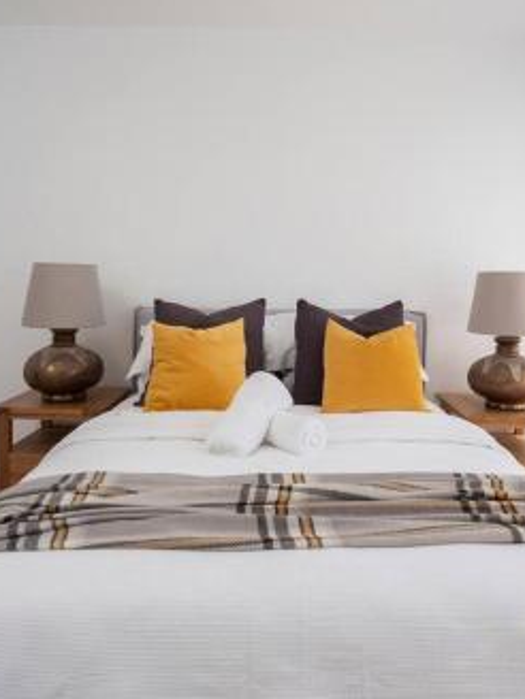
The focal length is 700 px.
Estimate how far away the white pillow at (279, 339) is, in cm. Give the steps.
Opposite edges: (279, 312), (279, 370)
Physical size: about 29.0 cm
Size in the image = 370 - 312 = 58 px
Depth = focal length * physical size / size in the image = 700 * 29.0 / 58 = 350.0 cm
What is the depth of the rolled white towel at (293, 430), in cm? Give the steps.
Opposite edges: (266, 434), (327, 433)
Physical size: about 20.3 cm
Size in the image = sqrt((327 - 266)^2 + (434 - 433)^2) = 61 px
Depth = focal length * physical size / size in the image = 700 * 20.3 / 61 = 233.0 cm
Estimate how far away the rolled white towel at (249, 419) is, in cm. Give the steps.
Opposite edges: (277, 377), (215, 453)
Physical size: about 32.8 cm
Size in the image = sqrt((277 - 215)^2 + (453 - 377)^2) = 98 px
Depth = focal length * physical size / size in the image = 700 * 32.8 / 98 = 234.3 cm
